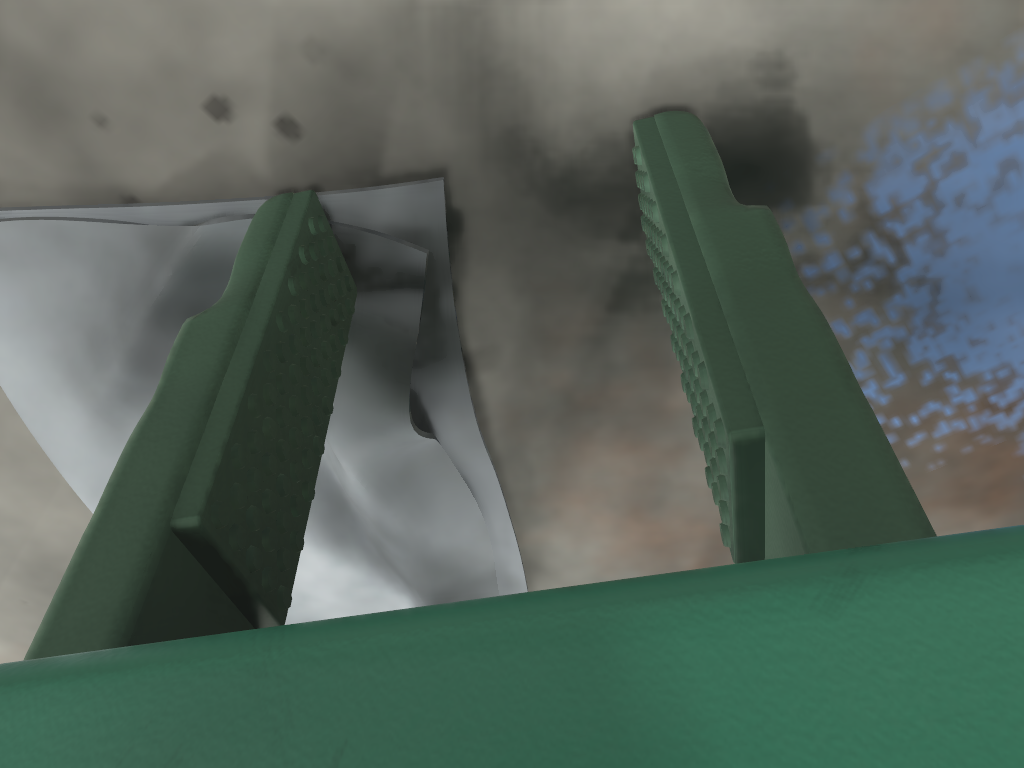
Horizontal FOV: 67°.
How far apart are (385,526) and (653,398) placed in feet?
0.217

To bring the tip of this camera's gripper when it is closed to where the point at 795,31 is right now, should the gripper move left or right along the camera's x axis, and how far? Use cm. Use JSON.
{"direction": "right", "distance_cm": 4.8}

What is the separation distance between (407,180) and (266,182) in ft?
0.079

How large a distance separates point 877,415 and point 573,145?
95 millimetres

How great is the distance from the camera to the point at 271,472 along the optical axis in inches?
3.80

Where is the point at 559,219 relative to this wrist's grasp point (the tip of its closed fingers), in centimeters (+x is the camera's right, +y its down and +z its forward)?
(1.3, 0.7, -0.3)

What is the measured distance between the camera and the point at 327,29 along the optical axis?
116mm

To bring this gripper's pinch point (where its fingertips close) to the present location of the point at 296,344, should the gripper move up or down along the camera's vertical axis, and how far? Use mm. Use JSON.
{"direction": "down", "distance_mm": 30}

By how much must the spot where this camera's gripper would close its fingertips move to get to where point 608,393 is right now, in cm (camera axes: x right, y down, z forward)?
(2.6, 3.8, 2.6)

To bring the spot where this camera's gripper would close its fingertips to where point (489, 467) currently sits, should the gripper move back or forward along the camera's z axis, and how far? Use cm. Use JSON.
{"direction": "forward", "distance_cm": 3.9}

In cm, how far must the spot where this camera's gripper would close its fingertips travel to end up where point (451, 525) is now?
8.2

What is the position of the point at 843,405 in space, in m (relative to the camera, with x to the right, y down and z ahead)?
(0.030, 0.002, 0.072)

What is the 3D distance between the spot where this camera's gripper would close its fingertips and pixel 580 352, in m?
0.039

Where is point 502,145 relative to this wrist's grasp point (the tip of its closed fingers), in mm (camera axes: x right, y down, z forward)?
(3, -4, -13)

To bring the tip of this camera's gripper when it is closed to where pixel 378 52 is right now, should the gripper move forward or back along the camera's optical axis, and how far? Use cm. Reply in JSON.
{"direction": "back", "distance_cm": 2.3}

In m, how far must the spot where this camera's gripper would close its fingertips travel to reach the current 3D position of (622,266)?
0.029

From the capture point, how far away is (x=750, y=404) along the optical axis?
75 millimetres

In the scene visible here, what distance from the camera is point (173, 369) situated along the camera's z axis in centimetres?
10.0

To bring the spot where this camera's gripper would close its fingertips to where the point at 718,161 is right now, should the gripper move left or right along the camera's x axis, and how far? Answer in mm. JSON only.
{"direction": "right", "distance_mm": 34}

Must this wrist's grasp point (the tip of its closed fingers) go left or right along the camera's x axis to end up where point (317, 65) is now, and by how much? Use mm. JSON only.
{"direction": "left", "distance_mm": 25}
